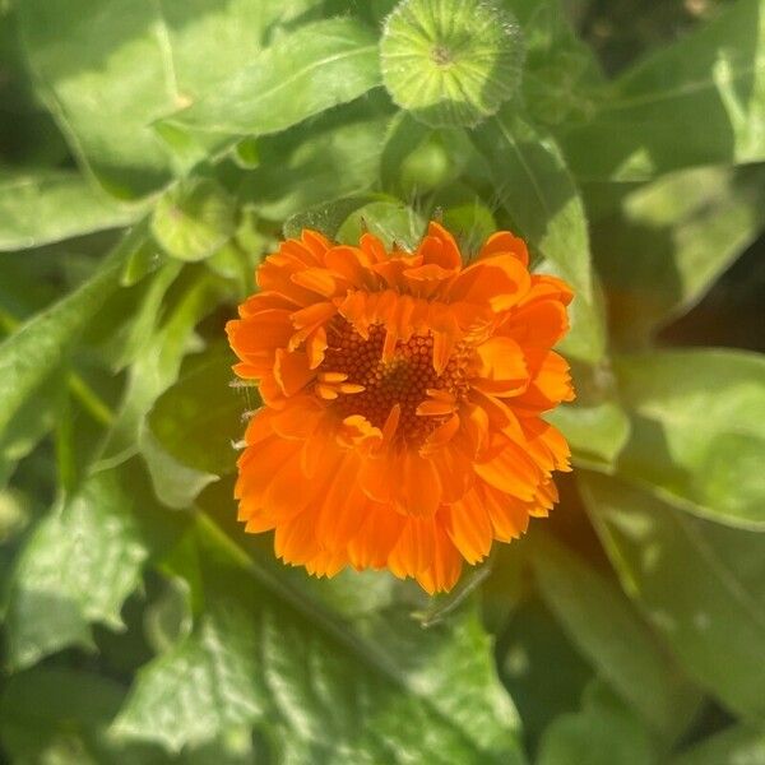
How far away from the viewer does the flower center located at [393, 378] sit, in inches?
About 10.4 in.
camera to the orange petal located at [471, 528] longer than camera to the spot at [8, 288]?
No.
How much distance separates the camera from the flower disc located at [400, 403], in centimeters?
About 26.3 cm.
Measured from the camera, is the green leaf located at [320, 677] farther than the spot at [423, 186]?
Yes.
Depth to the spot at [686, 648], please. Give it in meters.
About 0.337 m.
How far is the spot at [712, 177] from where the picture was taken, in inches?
About 13.4 in.
